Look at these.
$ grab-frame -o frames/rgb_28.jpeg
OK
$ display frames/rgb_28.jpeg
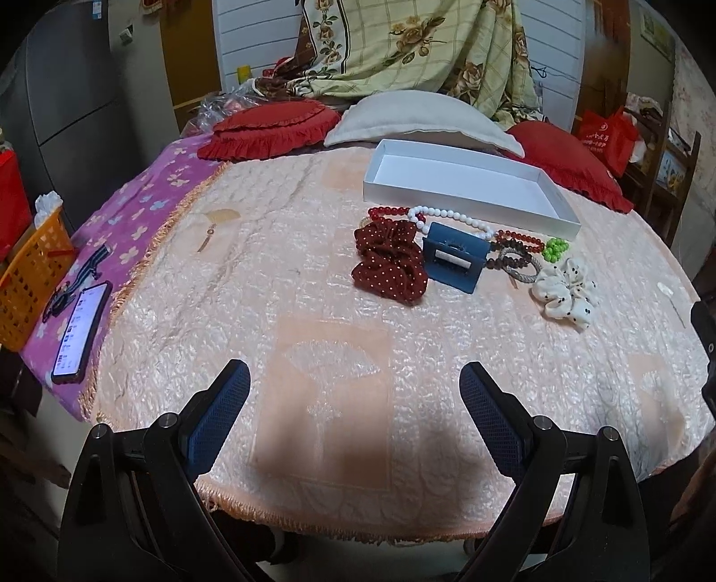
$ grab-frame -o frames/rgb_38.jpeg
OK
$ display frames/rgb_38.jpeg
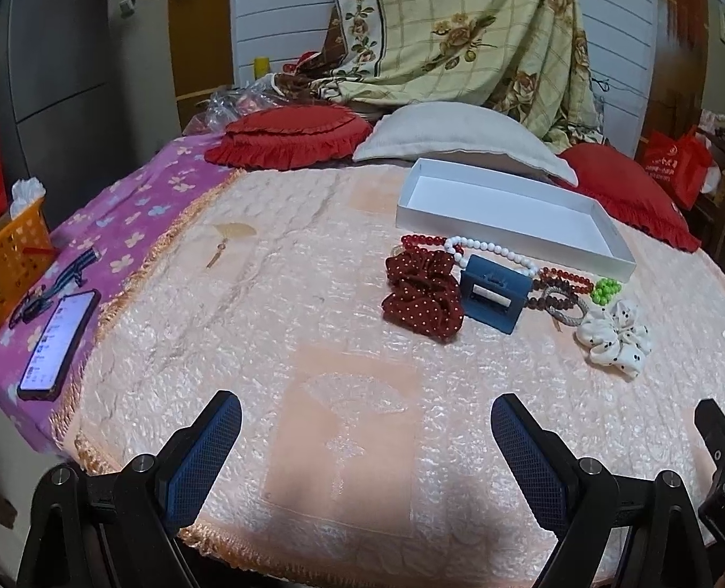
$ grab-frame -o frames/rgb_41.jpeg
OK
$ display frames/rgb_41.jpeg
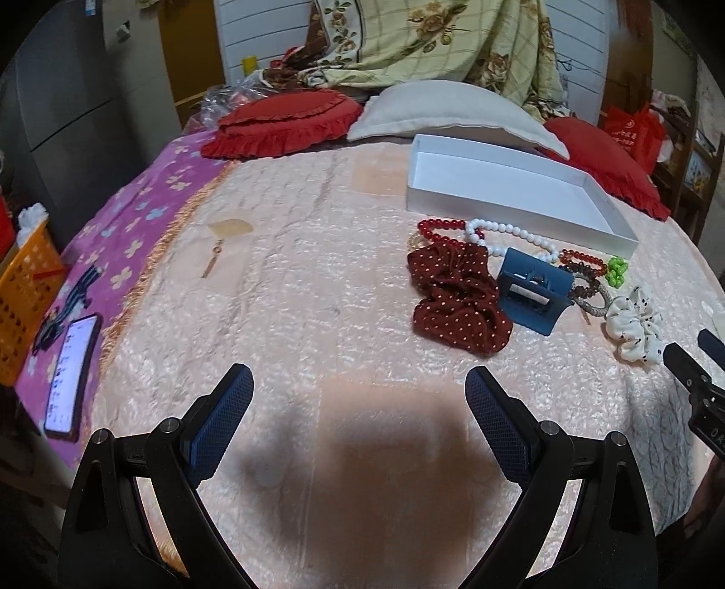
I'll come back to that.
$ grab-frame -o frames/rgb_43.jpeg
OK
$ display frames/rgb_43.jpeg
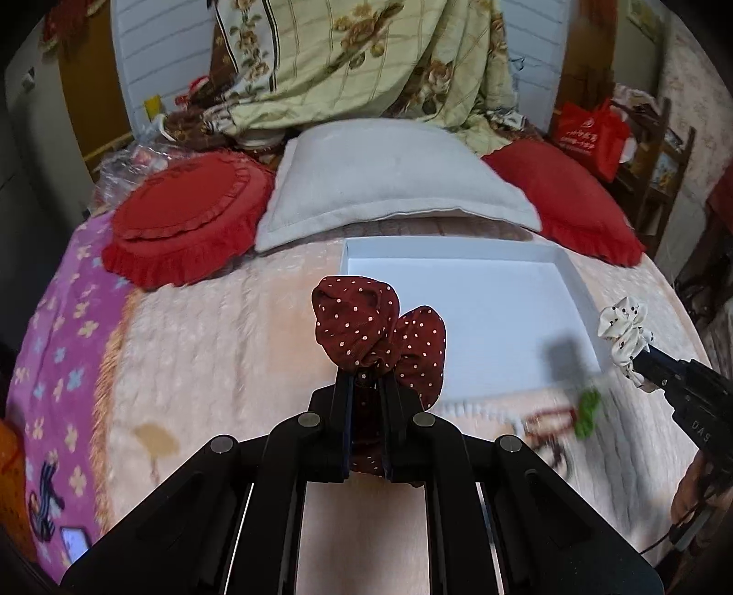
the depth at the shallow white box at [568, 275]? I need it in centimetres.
34.4
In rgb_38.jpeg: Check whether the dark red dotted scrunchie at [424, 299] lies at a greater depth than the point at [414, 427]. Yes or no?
Yes.
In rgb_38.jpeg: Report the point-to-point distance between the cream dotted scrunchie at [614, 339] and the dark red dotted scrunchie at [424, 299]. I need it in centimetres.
18.6
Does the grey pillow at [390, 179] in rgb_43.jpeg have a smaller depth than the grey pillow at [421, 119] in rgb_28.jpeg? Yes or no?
Yes.
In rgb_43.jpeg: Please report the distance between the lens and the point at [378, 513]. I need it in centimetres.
19.0
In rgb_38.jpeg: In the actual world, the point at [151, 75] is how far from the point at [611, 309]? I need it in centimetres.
191.2
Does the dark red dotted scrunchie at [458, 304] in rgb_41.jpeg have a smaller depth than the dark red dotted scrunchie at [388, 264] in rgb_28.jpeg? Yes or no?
Yes.
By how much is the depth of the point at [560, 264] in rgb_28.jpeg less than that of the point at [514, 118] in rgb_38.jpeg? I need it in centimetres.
67.6
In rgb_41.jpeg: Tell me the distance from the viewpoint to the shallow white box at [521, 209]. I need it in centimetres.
25.9
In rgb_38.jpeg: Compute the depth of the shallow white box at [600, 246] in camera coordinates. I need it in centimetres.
40.8
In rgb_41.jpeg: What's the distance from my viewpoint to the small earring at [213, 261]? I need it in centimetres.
27.1
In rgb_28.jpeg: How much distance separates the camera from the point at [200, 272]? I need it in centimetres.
28.8
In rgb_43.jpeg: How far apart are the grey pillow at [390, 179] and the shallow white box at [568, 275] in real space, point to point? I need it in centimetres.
30.2
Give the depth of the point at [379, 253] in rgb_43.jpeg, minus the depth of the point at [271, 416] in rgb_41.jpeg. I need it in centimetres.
20.3
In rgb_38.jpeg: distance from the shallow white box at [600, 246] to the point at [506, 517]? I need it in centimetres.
43.3
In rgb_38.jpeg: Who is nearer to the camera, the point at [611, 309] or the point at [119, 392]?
point at [119, 392]
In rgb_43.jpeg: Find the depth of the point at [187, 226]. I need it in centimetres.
32.7
